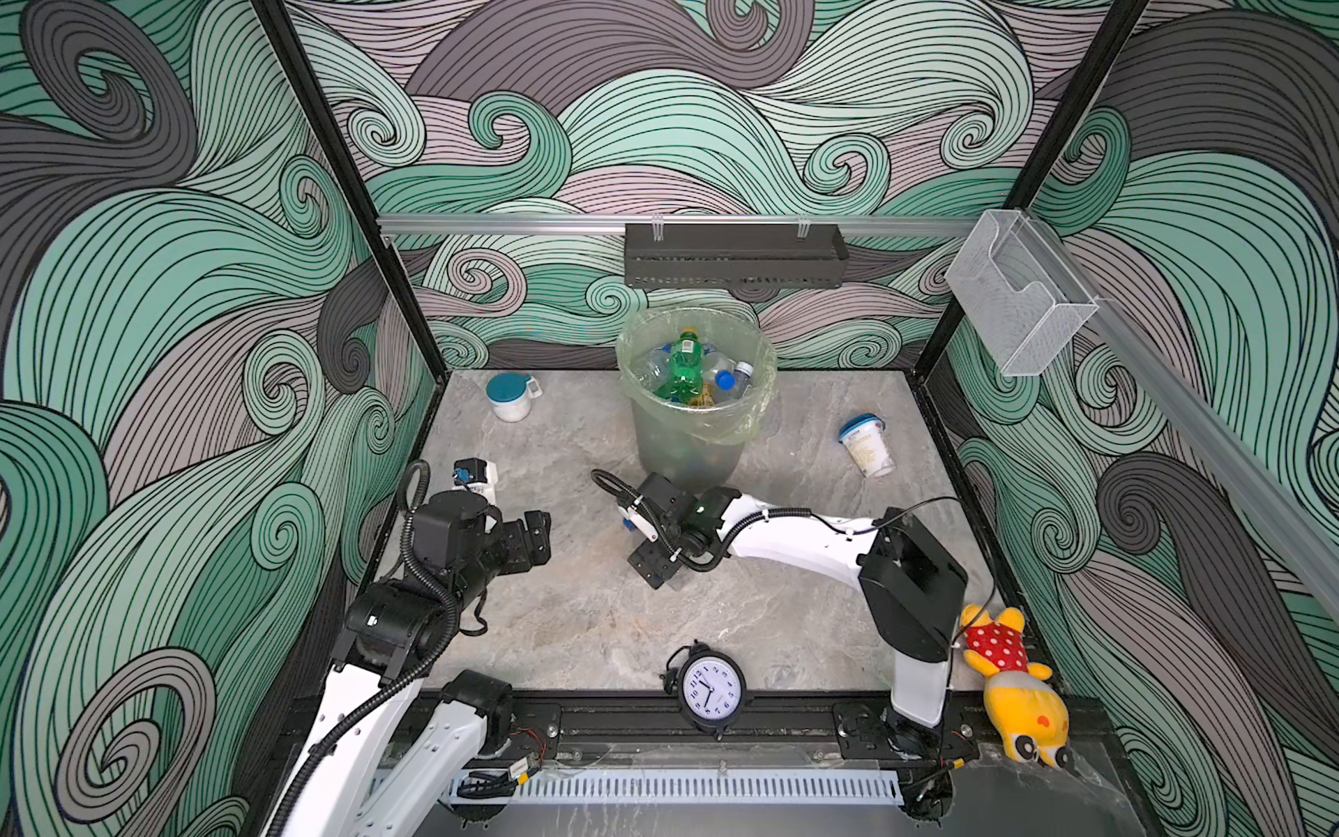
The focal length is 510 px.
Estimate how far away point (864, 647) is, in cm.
83.0
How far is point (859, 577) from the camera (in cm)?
46.9
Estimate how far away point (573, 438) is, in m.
1.110
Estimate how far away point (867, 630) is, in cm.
84.9
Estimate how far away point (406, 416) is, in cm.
113.0
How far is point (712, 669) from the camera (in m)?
0.787
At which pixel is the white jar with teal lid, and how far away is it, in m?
(510, 394), 1.084 m
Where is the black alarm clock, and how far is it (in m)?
(708, 687), 0.766 m
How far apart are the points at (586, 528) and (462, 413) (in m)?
0.421
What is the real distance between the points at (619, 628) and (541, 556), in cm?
29.8
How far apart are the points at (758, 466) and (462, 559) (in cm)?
69.1
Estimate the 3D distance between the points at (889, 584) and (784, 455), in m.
0.629
